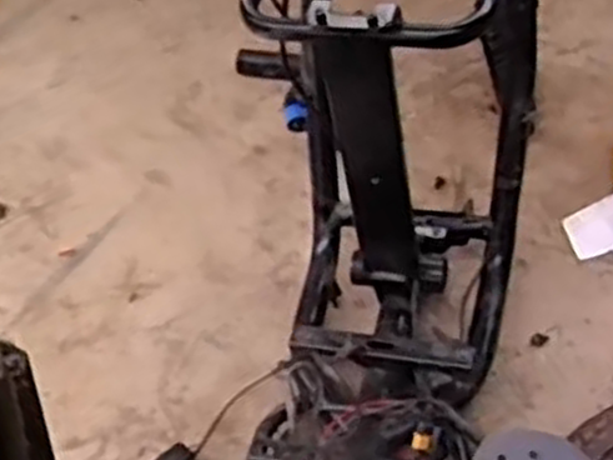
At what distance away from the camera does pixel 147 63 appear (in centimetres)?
139.1

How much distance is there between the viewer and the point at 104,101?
1.367 metres

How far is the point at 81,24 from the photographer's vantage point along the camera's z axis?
146.5 cm

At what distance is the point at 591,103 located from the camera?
127.1 centimetres

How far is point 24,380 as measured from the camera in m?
0.373

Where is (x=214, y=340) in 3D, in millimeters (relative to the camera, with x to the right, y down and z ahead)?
(-102, 124, 1097)

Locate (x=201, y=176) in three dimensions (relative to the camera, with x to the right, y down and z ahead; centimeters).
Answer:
(-13.3, -6.7, 125.5)

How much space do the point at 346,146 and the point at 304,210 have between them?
1.019 ft

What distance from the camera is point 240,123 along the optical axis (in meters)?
1.306

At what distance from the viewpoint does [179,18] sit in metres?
1.433

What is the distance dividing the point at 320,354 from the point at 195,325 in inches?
7.97

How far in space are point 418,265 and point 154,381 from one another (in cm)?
32.3

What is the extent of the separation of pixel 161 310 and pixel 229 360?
114 mm

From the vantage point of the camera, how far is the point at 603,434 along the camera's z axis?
0.901 metres

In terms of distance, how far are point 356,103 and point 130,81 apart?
2.019ft

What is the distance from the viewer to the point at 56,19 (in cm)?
148.0

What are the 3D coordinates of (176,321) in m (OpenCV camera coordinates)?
(-0.148, 0.106, 1.126)
